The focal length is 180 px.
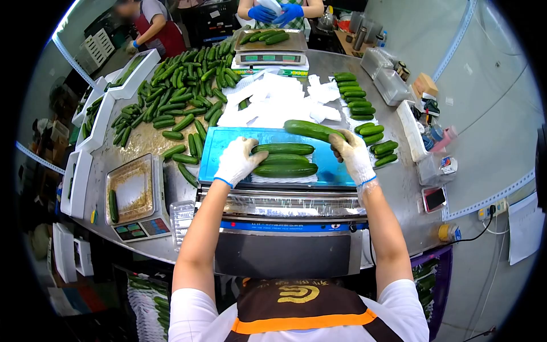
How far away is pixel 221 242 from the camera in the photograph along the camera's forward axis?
0.443 meters

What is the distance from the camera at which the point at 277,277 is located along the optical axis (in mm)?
427

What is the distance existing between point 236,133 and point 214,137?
67 millimetres

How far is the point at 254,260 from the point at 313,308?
246 mm

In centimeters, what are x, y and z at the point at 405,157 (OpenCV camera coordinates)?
(60.3, -6.7, 70.0)

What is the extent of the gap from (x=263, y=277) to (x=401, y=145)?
0.829 metres

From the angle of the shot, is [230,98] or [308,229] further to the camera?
[230,98]

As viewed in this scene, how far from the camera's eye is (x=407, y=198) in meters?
0.624

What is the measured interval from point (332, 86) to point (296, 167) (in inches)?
21.31

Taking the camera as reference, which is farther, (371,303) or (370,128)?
(370,128)

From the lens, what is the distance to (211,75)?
0.772m

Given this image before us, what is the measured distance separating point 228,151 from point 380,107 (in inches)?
33.55

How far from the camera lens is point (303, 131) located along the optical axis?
354mm

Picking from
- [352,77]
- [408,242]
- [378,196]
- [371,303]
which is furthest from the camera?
[352,77]

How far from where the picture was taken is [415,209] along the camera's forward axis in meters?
0.605

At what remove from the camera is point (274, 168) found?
41.2 centimetres

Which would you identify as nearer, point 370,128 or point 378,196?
point 378,196

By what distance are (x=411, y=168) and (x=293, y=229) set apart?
65.7cm

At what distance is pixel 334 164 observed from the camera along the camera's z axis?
472 millimetres

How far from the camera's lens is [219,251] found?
1.426 ft

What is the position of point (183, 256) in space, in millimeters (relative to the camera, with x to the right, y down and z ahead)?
(-187, 164, 266)

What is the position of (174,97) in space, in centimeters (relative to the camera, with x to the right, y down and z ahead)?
(-52.4, -35.5, 68.2)

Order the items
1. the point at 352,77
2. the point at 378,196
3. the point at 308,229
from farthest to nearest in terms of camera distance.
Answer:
the point at 352,77 > the point at 308,229 > the point at 378,196
